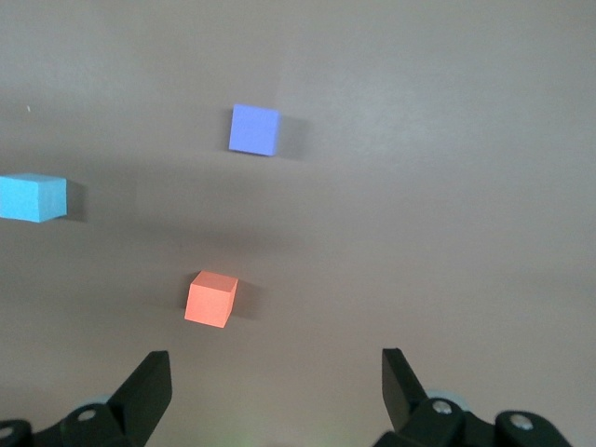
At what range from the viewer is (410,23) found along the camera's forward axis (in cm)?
50.1

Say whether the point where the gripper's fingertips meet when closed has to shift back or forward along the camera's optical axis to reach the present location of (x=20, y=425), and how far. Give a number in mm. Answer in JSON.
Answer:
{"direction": "back", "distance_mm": 66}

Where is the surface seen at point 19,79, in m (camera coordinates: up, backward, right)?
(0.217, -0.534, -0.420)

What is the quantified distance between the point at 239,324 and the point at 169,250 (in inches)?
6.83

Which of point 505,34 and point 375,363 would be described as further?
point 375,363

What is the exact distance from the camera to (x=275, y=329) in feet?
2.029

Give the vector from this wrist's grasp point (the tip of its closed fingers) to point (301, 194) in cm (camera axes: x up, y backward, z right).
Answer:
(10.8, -39.9, 1.2)

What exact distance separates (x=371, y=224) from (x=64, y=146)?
494 mm

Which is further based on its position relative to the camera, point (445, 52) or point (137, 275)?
point (137, 275)

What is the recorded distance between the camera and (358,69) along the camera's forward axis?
517 mm

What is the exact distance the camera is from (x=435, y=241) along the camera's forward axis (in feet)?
1.884

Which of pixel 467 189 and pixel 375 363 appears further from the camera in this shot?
pixel 375 363

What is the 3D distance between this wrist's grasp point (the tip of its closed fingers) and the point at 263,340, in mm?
484

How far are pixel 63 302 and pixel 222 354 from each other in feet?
0.945

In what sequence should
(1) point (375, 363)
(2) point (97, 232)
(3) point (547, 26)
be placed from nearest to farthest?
(3) point (547, 26) → (2) point (97, 232) → (1) point (375, 363)

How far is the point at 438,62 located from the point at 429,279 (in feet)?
1.088

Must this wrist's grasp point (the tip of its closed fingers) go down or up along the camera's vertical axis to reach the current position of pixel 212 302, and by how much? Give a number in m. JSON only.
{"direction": "down", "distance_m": 0.057}

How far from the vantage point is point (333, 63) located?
0.516 m

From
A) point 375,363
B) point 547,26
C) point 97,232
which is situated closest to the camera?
point 547,26

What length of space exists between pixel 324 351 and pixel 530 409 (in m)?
0.388

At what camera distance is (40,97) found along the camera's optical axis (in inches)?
21.21

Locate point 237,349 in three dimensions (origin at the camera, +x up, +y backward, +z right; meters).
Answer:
(-0.218, -0.630, -0.111)

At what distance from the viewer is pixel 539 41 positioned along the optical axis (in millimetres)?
502

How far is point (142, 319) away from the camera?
621mm

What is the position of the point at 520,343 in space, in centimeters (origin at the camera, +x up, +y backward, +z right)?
(-20.3, -61.2, 37.7)

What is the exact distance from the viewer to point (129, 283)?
606 mm

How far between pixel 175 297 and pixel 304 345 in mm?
235
